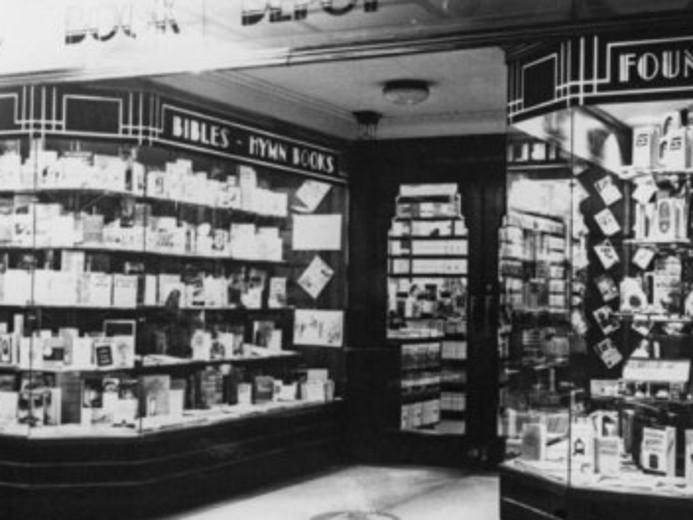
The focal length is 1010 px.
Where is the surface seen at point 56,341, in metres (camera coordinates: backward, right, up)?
(-6.62, -1.92, -0.54)

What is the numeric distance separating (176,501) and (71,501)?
76cm

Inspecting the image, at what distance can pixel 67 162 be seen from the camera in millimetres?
6690

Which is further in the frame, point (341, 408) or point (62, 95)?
point (341, 408)

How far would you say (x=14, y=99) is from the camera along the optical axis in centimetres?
664

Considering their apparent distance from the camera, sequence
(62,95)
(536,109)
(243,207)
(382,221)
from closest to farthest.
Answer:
(536,109)
(62,95)
(243,207)
(382,221)

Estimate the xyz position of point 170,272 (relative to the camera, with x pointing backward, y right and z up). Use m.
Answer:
(-7.45, -1.31, -0.10)

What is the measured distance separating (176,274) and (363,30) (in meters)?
2.84

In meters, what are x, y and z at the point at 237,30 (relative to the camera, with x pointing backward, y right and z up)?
(-5.66, -0.62, 1.29)

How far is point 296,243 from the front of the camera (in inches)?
357

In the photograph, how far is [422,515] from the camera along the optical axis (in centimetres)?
708

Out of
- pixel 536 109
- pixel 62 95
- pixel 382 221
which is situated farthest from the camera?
pixel 382 221

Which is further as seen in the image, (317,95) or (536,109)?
(317,95)

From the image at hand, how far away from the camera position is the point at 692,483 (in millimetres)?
5076

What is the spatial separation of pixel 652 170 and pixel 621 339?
946 mm

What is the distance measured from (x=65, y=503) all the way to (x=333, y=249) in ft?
12.6

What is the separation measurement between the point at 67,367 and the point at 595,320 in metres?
3.37

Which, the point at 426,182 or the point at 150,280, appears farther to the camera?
the point at 426,182

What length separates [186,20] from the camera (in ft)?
19.0

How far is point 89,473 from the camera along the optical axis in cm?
641

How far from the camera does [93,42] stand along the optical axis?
240 inches

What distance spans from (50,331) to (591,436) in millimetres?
3533

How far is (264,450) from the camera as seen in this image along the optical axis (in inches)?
311
